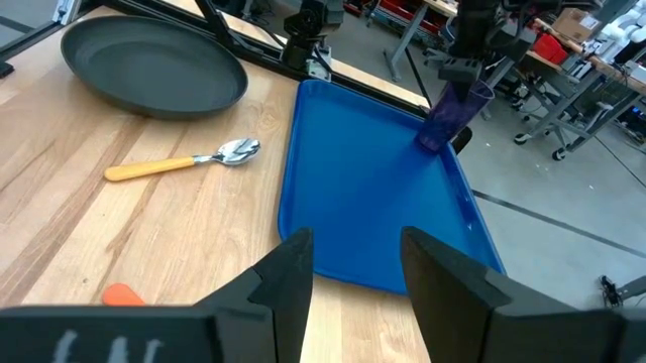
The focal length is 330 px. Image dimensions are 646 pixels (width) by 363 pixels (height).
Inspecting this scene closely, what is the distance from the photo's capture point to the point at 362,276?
16.23 inches

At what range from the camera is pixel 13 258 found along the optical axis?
277mm

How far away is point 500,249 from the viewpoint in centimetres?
216.6

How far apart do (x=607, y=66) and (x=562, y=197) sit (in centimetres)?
123.2

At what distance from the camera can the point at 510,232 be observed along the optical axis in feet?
7.73

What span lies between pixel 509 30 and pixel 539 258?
2315 mm

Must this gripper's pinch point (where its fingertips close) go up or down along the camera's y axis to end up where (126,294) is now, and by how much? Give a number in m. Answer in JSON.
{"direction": "down", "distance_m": 0.081}

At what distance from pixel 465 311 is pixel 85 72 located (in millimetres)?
544

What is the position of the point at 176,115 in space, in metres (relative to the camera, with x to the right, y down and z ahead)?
(-0.199, -0.092, 0.437)

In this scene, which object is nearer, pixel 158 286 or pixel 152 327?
pixel 152 327

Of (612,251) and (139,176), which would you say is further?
(612,251)

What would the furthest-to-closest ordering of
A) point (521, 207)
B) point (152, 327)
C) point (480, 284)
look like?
point (521, 207) > point (480, 284) > point (152, 327)

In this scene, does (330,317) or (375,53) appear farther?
(375,53)

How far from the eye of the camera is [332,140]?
0.59m

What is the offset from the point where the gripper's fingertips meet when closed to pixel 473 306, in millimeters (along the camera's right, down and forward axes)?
(18, 5, -47)

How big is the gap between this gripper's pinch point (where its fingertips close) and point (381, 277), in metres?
0.34

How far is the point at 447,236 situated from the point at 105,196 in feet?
1.58

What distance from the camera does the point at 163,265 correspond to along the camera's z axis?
32.3cm

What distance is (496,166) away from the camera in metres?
2.96

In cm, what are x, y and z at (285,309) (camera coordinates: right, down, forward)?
(-0.8, 2.5, 6.5)

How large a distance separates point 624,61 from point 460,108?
141.74 inches

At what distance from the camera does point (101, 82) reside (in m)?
0.44

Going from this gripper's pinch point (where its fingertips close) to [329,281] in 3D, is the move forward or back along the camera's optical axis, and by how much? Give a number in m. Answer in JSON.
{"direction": "forward", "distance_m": 0.281}

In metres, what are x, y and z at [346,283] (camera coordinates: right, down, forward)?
(0.027, 0.121, 0.398)

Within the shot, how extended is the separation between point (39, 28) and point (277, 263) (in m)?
0.61

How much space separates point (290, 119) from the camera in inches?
22.73

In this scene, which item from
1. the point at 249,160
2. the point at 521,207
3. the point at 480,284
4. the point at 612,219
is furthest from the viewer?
the point at 612,219
